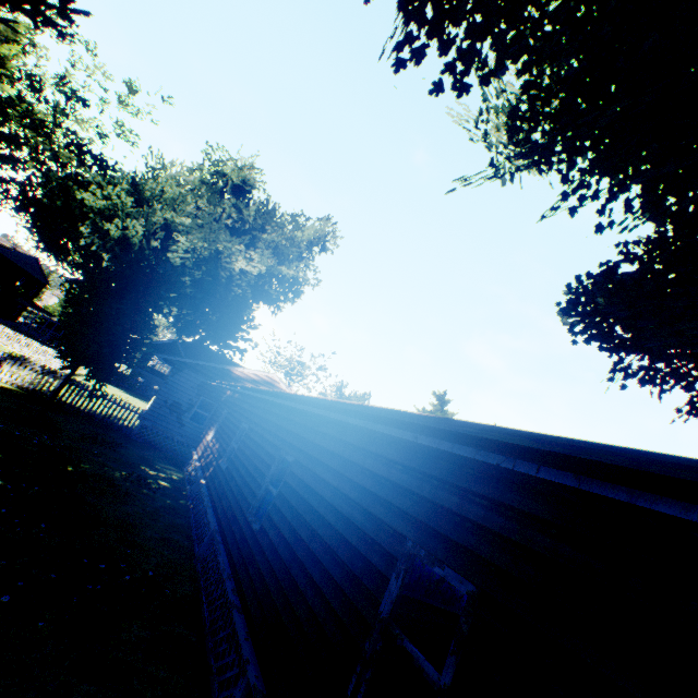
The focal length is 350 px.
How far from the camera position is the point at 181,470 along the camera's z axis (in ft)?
57.1

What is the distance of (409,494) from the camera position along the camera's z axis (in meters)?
4.20

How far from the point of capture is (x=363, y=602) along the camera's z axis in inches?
153

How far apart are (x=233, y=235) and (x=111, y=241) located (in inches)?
442

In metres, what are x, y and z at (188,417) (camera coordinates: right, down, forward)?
(-9.20, 3.90, 19.97)

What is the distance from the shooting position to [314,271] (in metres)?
36.6

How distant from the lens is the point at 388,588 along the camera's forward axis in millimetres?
3701

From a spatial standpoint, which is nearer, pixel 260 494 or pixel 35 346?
pixel 260 494

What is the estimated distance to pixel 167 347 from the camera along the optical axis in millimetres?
47656

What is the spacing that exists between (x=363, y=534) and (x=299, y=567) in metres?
1.49

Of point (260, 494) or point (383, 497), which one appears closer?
point (383, 497)

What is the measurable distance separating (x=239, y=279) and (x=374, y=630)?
1243 inches

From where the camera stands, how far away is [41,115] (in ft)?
105

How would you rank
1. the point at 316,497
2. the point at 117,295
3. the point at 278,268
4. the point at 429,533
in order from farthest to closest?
the point at 278,268
the point at 117,295
the point at 316,497
the point at 429,533

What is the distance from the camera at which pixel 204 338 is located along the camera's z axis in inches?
1409

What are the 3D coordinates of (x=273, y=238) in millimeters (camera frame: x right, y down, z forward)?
(-8199, -11974, 37750)

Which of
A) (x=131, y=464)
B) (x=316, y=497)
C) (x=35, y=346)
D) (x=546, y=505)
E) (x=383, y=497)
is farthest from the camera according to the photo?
(x=35, y=346)

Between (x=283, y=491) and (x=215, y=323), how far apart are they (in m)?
32.0

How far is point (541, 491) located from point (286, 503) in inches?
197

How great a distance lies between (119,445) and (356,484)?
51.3ft

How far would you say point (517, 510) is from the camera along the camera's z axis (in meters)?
3.06

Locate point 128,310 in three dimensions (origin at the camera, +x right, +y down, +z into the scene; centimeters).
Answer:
(-848, -149, 1340)

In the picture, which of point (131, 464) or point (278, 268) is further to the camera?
point (278, 268)
